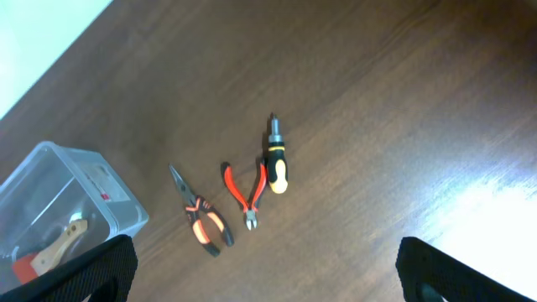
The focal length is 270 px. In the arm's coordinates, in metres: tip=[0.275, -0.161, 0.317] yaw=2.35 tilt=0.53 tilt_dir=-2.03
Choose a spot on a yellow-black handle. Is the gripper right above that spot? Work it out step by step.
Yellow-black handle: pixel (277, 164)
Where the gripper would land: (307, 188)
Error right in the image ≈ -0.042 m
Error up in the image ≈ 0.037 m
Image right, in the arm's axes = (cos(yaw), sin(yaw)) = (cos(2.35), sin(2.35)) = (-0.703, 0.711)
Image up, in the arm's axes = (-sin(yaw), cos(yaw)) = (-0.711, -0.703)
Move = error right * image right + error up * image up = -0.042 * (-0.703, 0.711) + 0.037 * (-0.711, -0.703) = (0.003, -0.056) m
Goal = tip + move = (0.275, -0.161) + (0.003, -0.056) = (0.278, -0.217) m
Distance to move = sqrt(0.003^2 + (-0.056)^2) = 0.056 m
Lined up (within 0.02 m)? 0.056 >= 0.02, so no
